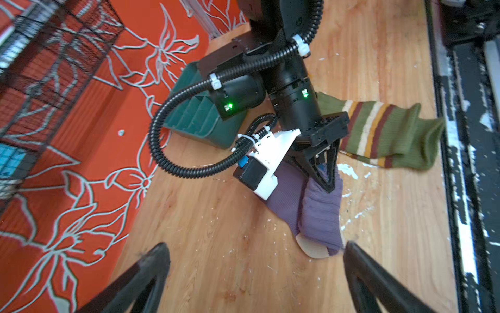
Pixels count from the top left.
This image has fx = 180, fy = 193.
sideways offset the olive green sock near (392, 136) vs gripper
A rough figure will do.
Right 21 cm.

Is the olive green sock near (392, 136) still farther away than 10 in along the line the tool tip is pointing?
Nope.

